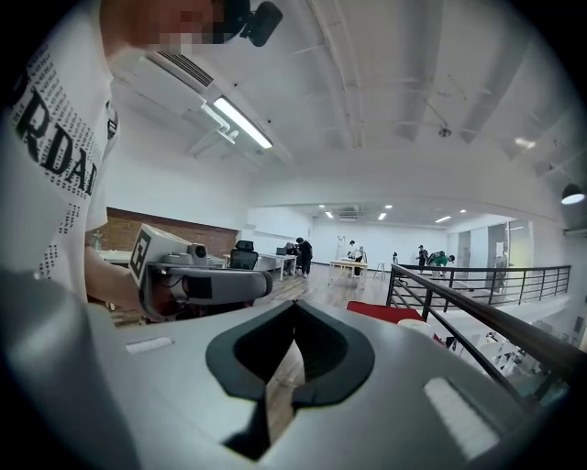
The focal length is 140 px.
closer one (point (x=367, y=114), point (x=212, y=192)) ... point (x=367, y=114)
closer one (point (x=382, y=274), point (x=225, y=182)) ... point (x=225, y=182)
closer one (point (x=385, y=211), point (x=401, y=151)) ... point (x=401, y=151)
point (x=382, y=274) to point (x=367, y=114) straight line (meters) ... 5.97
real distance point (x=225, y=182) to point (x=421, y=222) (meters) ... 7.78
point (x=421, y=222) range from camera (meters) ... 5.00
